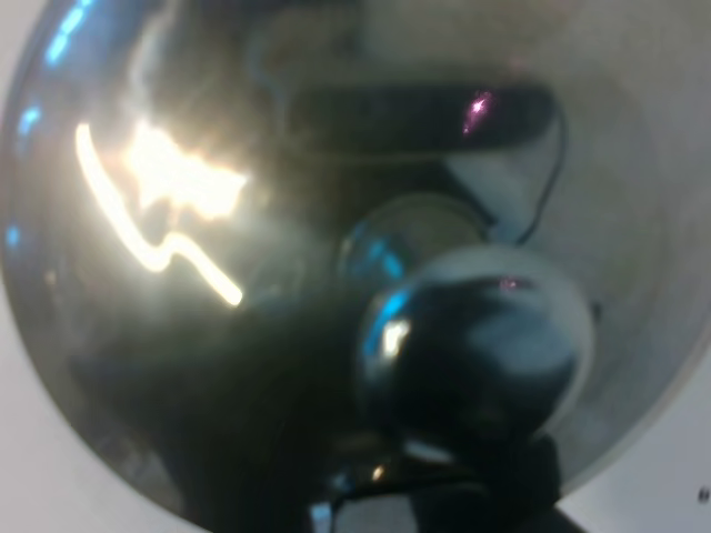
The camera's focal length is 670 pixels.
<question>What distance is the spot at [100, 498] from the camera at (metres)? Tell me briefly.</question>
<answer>The distance from the camera to the spot at [100, 498] is 0.238 m.</answer>
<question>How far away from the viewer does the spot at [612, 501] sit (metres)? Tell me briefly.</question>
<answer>The estimated depth of the spot at [612, 501] from the camera is 0.262 m.</answer>
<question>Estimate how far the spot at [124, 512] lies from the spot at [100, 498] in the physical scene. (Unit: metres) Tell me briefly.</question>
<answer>The spot at [124, 512] lies at a distance from the spot at [100, 498] of about 0.010 m.</answer>
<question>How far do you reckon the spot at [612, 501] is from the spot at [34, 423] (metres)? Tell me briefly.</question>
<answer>Measured in 3D, the distance from the spot at [612, 501] to the spot at [34, 423] is 0.212 m.</answer>
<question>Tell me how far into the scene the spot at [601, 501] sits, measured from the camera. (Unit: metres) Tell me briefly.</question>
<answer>The spot at [601, 501] sits 0.261 m from the camera.</answer>
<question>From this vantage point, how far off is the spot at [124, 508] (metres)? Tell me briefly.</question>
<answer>The camera is separated from the spot at [124, 508] by 0.240 m.</answer>
